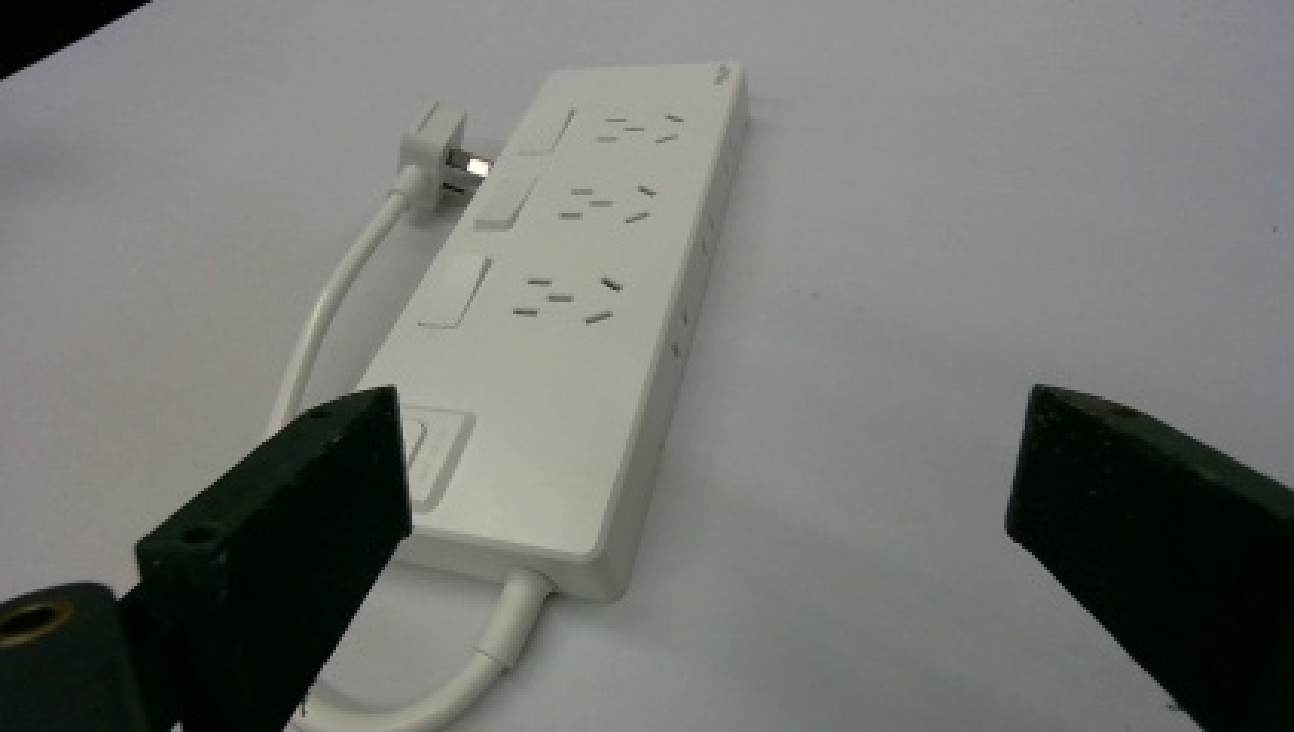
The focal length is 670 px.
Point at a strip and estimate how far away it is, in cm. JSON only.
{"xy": [581, 288], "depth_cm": 19.9}
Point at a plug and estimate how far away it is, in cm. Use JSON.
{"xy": [434, 150], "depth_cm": 25.3}
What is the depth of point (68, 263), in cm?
30.7
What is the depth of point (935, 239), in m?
0.22
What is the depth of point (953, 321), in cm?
19.8
